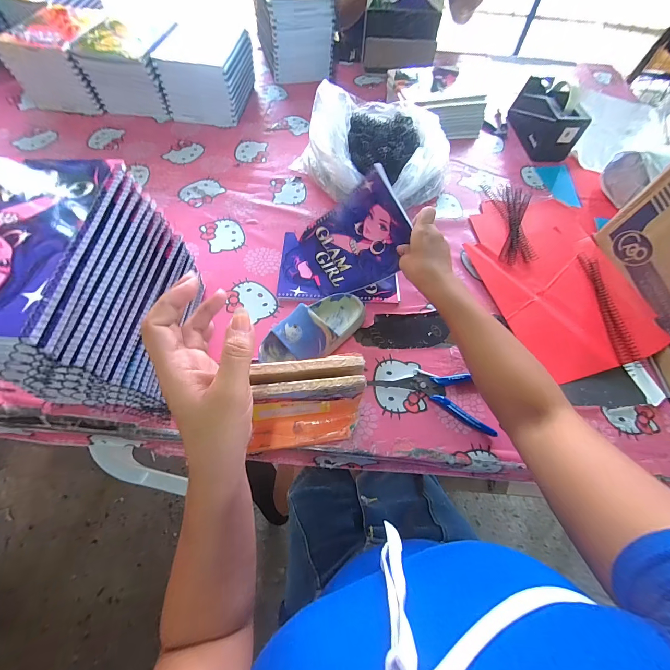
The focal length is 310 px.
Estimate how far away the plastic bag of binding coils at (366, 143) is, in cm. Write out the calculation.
Edge pixels: (308, 134), (446, 173)
Physical size ≈ 28.5 cm
Size in the image = √((446 - 308)² + (173 - 134)²) = 143 px
Distance from the camera = focal length · physical size / size in the image = 310 · 28.5 / 143 = 61.8 cm
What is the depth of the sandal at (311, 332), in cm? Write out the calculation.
Edge pixels: (261, 342), (365, 317)
Physical size ≈ 15.3 cm
Size in the image = √((365 - 261)² + (342 - 317)²) = 107 px
Distance from the camera = focal length · physical size / size in the image = 310 · 15.3 / 107 = 44.3 cm
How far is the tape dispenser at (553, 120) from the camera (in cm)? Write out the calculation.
Edge pixels: (571, 87), (526, 153)
Physical size ≈ 18.5 cm
Size in the image = √((571 - 526)² + (153 - 87)²) = 80 px
Distance from the camera = focal length · physical size / size in the image = 310 · 18.5 / 80 = 71.7 cm
